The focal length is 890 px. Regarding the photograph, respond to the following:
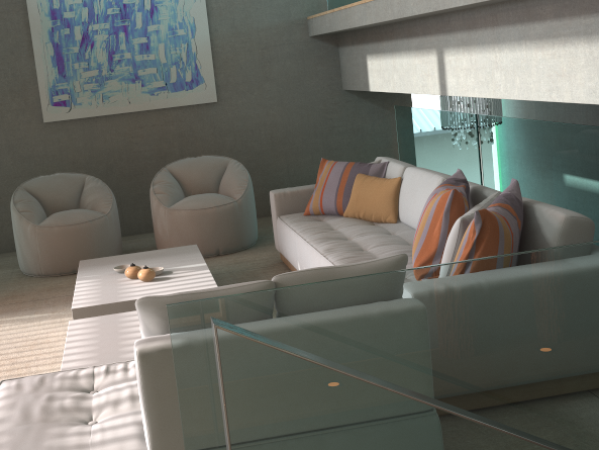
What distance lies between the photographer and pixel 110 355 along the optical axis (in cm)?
439

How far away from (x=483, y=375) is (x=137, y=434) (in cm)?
119

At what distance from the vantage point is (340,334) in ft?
8.27

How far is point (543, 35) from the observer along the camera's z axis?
4849mm

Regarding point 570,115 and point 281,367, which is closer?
point 281,367

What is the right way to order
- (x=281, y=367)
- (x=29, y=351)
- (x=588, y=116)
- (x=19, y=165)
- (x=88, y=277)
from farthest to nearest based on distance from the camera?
1. (x=19, y=165)
2. (x=588, y=116)
3. (x=88, y=277)
4. (x=29, y=351)
5. (x=281, y=367)

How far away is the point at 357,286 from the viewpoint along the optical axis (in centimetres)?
251

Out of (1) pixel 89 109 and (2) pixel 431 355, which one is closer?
(2) pixel 431 355

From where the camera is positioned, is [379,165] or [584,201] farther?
[379,165]

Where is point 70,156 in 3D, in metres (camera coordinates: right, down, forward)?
(-2.27, -0.68, 8.68)

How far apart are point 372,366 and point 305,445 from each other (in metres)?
0.29

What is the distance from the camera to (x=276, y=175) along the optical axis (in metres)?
9.14

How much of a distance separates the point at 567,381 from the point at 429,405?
556 millimetres

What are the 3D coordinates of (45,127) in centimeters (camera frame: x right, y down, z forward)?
(-249, -95, 859)

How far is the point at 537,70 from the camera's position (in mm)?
4975

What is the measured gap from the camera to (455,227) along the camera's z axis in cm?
429

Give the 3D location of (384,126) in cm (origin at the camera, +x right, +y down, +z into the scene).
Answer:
(88, -102, 929)

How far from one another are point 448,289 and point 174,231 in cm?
518

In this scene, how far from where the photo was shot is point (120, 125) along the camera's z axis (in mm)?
8737

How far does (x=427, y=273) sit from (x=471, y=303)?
0.53ft

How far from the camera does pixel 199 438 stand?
2.48m

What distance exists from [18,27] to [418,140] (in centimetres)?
400

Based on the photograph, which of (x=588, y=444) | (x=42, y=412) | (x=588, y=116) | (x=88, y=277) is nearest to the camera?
(x=588, y=444)
